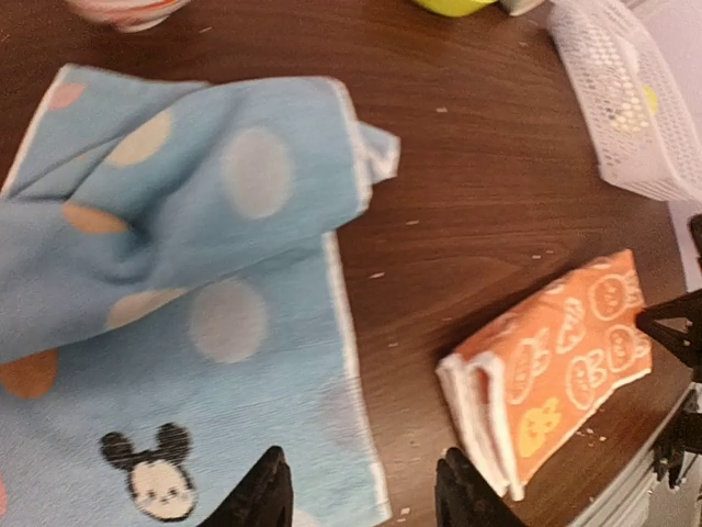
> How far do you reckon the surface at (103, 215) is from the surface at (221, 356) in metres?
0.095
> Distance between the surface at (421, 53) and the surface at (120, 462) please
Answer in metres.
0.379
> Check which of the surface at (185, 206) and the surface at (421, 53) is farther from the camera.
surface at (421, 53)
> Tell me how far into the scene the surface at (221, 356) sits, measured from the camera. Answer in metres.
0.185
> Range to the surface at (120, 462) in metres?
0.151
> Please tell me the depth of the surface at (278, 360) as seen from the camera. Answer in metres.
0.197
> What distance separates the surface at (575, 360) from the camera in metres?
0.281
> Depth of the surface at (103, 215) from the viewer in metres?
0.150
